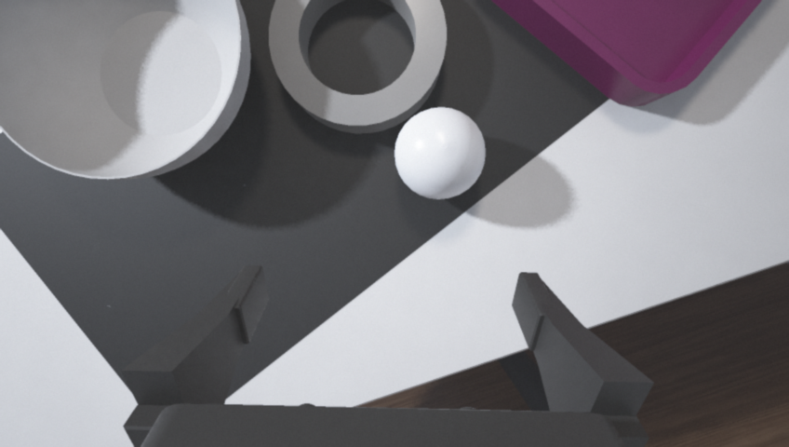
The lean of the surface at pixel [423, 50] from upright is 90°.
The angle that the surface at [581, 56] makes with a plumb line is 0°.
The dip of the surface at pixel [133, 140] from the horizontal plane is 31°.
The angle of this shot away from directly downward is 2°.
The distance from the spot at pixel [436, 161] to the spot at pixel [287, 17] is 14 cm.
